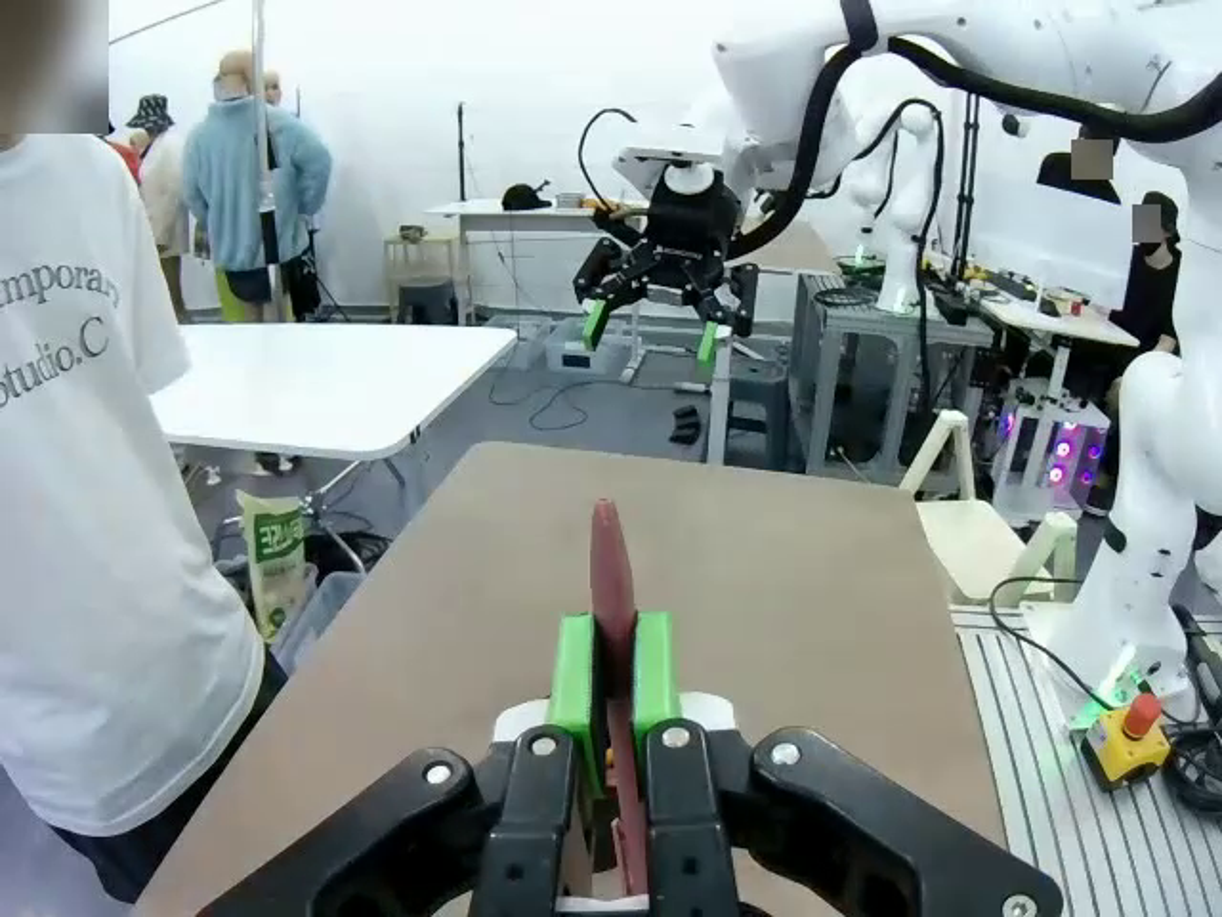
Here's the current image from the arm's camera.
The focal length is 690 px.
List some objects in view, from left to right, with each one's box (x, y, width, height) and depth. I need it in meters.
- black cap: [126, 96, 50, 40]; 2.554 m
- clothed mannequin: [128, 96, 61, 227]; 2.673 m
- white folding table: [153, 325, 361, 219]; 1.126 m
- clothed mannequin: [183, 52, 149, 269]; 2.143 m
- green and white bag: [237, 491, 70, 151]; 1.769 m
- gray plastic bin: [271, 573, 94, 101]; 1.677 m
- beige stool: [384, 231, 88, 96]; 3.898 m
- black cap: [502, 183, 50, 29]; 3.343 m
- gray metal workbench: [790, 275, 203, 214]; 2.324 m
- cream plastic chair: [899, 411, 178, 197]; 1.115 m
- gray metal workbench: [953, 608, 269, 309]; 0.489 m

